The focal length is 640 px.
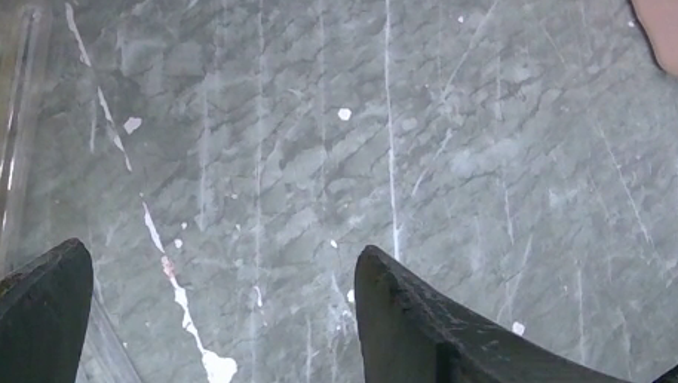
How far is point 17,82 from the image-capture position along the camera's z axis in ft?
0.884

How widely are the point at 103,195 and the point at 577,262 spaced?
11.07 inches

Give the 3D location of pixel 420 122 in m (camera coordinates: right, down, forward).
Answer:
(0.044, -0.038, 0.364)

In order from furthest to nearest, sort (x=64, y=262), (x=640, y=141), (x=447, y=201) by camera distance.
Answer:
(x=640, y=141), (x=447, y=201), (x=64, y=262)

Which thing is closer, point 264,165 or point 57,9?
point 57,9

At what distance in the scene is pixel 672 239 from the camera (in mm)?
445

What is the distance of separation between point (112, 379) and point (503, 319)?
218mm

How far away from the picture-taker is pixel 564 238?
15.90 inches

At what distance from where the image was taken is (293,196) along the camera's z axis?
0.326 m

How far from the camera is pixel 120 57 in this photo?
0.292 metres

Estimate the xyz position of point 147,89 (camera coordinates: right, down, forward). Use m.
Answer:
(-0.092, -0.049, 0.297)

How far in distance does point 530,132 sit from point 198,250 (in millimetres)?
213

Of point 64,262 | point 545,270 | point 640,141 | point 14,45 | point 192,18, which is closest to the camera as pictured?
point 64,262

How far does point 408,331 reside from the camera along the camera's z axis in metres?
0.102

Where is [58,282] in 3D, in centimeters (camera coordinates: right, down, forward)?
(-5.3, 1.7, 11.6)

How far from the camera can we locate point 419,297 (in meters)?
0.109

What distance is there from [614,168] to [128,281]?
1.008ft

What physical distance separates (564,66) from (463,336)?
35.7 cm

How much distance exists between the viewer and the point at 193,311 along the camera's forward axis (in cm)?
29.9

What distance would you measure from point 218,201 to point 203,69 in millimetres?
66

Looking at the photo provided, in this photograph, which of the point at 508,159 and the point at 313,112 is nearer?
the point at 313,112

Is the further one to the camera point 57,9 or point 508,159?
point 508,159

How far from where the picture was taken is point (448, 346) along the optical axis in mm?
89
